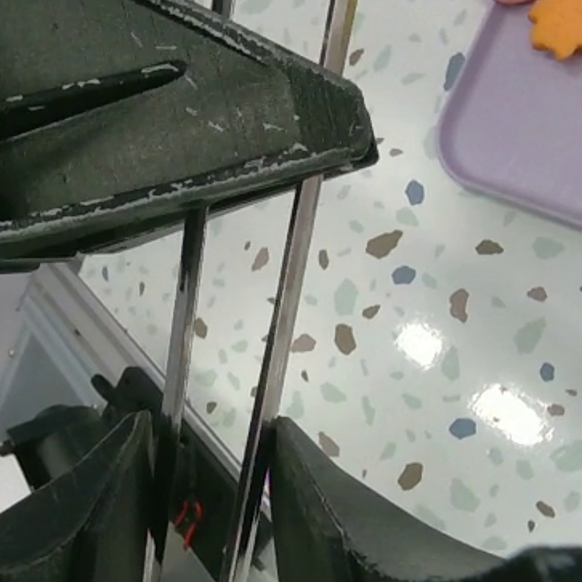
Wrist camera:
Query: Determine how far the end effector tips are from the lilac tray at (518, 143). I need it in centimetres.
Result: approx 29.1 cm
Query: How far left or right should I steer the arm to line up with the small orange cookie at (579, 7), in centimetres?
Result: Should be 18.3 cm to the right.
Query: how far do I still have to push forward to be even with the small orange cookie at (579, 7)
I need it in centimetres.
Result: 25.3 cm forward.
